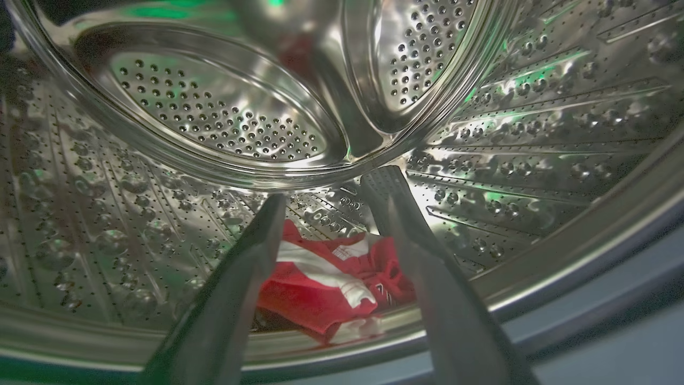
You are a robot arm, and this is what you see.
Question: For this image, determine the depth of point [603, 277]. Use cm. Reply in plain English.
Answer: Looking through the camera, point [603, 277] is about 12.7 cm away.

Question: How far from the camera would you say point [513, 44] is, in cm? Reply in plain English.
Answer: The camera is separated from point [513, 44] by 31.2 cm.

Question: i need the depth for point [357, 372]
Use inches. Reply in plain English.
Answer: From the viewpoint of this photo, point [357, 372] is 6.4 in away.

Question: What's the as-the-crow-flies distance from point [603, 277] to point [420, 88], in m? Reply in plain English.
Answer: As the crow flies, point [603, 277] to point [420, 88] is 0.320 m.

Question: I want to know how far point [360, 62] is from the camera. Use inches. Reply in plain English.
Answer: The estimated depth of point [360, 62] from the camera is 13.9 in.

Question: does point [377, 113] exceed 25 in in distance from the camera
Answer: no

